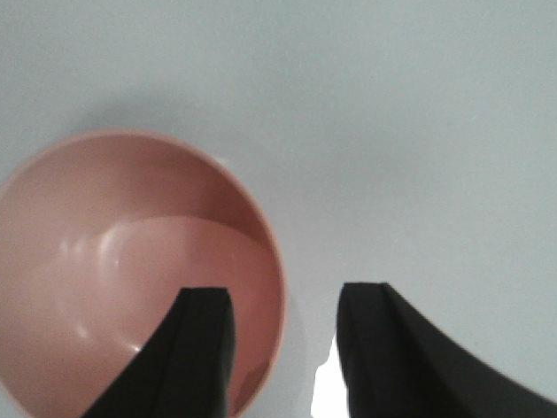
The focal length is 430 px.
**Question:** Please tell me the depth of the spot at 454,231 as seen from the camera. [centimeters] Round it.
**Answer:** 22 cm

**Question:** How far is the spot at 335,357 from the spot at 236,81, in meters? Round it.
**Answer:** 0.15 m

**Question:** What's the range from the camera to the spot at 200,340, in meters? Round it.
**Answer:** 0.09 m

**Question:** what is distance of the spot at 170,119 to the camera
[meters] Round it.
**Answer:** 0.22 m

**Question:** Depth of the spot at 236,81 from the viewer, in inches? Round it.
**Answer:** 9 in

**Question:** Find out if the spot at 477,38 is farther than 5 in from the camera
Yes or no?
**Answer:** yes

